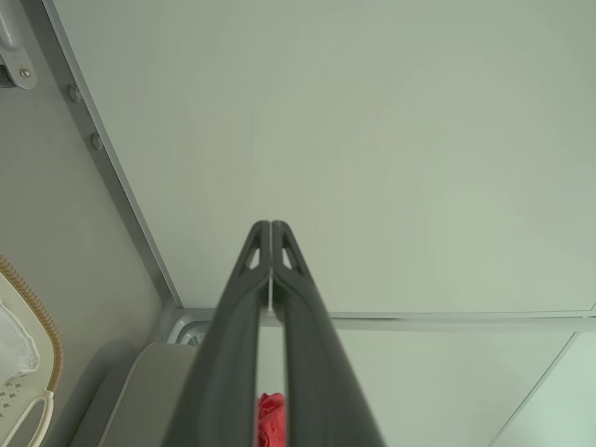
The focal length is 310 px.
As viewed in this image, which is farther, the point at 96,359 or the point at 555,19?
the point at 96,359

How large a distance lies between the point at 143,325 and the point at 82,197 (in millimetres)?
409

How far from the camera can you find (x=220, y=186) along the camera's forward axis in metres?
0.645

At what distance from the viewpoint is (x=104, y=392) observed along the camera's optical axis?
611 mm

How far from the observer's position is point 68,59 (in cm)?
49.5

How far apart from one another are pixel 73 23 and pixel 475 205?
82.2 cm

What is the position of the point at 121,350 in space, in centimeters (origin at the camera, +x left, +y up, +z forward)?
(43.8, -31.9, 70.8)

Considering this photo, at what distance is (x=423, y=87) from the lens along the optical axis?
0.512 m

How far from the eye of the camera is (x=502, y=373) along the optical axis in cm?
98.6

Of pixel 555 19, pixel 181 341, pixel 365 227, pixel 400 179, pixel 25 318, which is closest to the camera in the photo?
pixel 25 318

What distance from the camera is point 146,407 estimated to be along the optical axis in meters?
0.558

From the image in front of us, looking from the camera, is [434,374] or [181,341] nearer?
[181,341]

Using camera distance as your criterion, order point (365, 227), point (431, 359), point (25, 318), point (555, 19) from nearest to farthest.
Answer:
1. point (25, 318)
2. point (555, 19)
3. point (365, 227)
4. point (431, 359)

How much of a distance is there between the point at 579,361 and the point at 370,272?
655mm

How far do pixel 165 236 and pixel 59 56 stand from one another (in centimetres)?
45.0

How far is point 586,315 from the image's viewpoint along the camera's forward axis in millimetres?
792

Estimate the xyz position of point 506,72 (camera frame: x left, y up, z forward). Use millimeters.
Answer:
(-322, 235, 485)

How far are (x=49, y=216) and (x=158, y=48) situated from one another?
375 mm

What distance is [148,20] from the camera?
46.0cm

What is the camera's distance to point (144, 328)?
2.663 ft

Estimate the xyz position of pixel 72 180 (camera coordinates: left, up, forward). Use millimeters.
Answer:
(470, 90, 572)

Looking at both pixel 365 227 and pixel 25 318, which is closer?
pixel 25 318

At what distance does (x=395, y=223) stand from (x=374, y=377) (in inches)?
25.36
